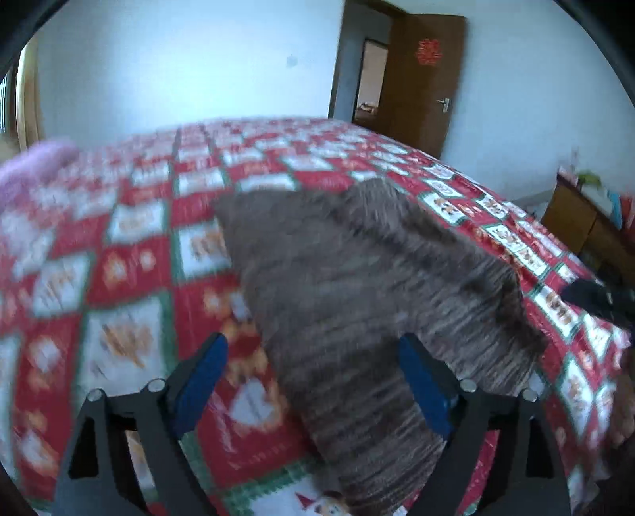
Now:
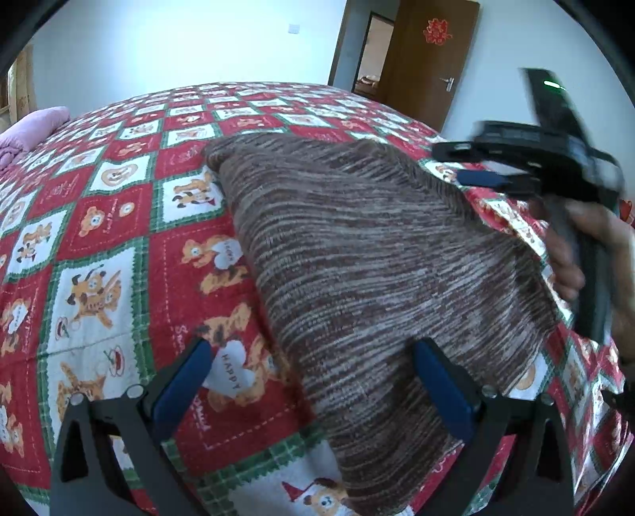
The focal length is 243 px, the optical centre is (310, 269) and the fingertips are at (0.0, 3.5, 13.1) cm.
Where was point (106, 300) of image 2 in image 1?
[138, 346]
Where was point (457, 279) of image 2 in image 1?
[439, 321]
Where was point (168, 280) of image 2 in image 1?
[194, 329]
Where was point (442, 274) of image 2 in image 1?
[423, 317]
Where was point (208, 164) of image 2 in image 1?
[218, 217]
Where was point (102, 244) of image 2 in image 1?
[127, 293]
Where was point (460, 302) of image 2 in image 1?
[446, 340]
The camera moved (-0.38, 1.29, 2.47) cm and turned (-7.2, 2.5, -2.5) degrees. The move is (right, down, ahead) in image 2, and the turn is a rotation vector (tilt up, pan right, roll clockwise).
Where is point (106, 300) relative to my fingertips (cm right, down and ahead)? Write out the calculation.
In image 1: (138, 346)
Lens distortion: too large to triangulate
Depth ≈ 11.3 cm
Right of the camera ≈ -13.0 cm
Down from the camera ≈ 1.9 cm
Offset = (right, down, depth) - fingertips = (-13.0, 1.9, 11.3) - (0.0, 3.5, 13.1) = (-13.0, -1.6, -1.8) cm
Between the fingers? no
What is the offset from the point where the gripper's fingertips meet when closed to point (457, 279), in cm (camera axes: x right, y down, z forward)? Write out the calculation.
In image 1: (439, 321)
Lens distortion: too large to triangulate
Depth ≈ 13.3 cm
Right of the camera ≈ 9.3 cm
Down from the camera ≈ 0.6 cm
Offset = (right, down, depth) - fingertips = (9.3, 0.6, 13.3) - (0.0, 3.5, 13.1) = (9.3, -2.9, 0.2) cm
Between the fingers? no
